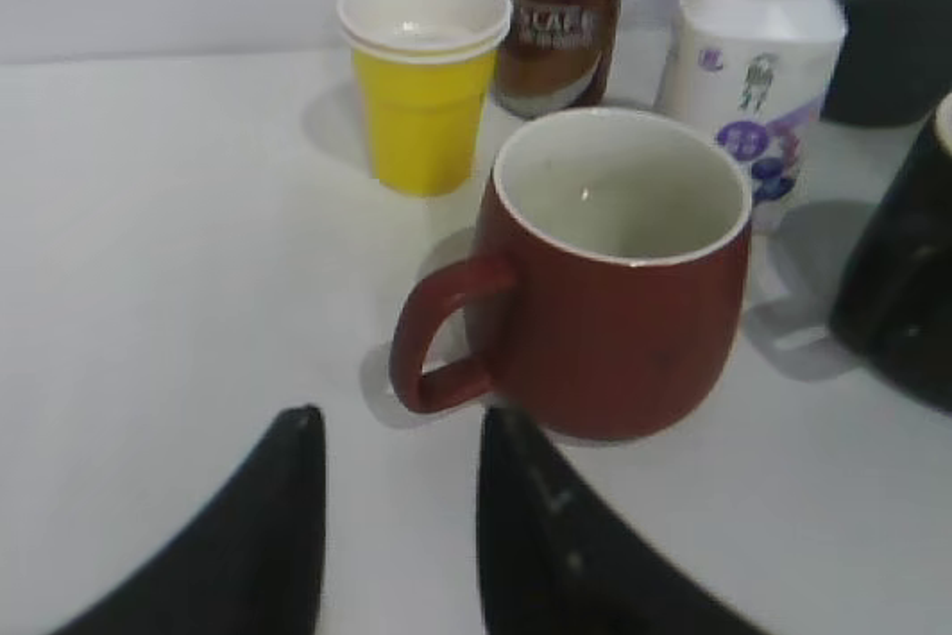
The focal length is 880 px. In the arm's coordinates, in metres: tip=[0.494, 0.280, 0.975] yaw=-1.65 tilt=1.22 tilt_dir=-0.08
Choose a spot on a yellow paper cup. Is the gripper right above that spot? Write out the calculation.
Yellow paper cup: at (423, 76)
Where the gripper would land: below the image
Offset right in the image ≈ 0.013 m
Offset up in the image ≈ 0.234 m
Image right, in the arm's axes = (cos(yaw), sin(yaw)) = (cos(-1.65), sin(-1.65)) = (-0.079, -0.997)
Image up, in the arm's axes = (-sin(yaw), cos(yaw)) = (0.997, -0.079)
Move = offset right × image right + offset up × image up = 0.013 × (-0.079, -0.997) + 0.234 × (0.997, -0.079) = (0.232, -0.031) m
Goal = tip + move = (0.494, 0.280) + (0.232, -0.031) = (0.726, 0.249) m
Length of the move = √(0.232² + (-0.031)²) = 0.234 m
Lined up (within 0.02 m)? 0.234 ≥ 0.02, so no
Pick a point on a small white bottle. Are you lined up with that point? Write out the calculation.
Small white bottle: at (750, 50)
Where the gripper would land: below the image
Offset right in the image ≈ 0.129 m
Offset up in the image ≈ 0.218 m
Image right, in the arm's axes = (cos(yaw), sin(yaw)) = (cos(-1.65), sin(-1.65)) = (-0.079, -0.997)
Image up, in the arm's axes = (-sin(yaw), cos(yaw)) = (0.997, -0.079)
Move = offset right × image right + offset up × image up = 0.129 × (-0.079, -0.997) + 0.218 × (0.997, -0.079) = (0.207, -0.146) m
Goal = tip + move = (0.494, 0.280) + (0.207, -0.146) = (0.701, 0.134) m
Length of the move = √(0.207² + (-0.146)²) = 0.253 m
Lined up (within 0.02 m)? 0.253 ≥ 0.02, so no
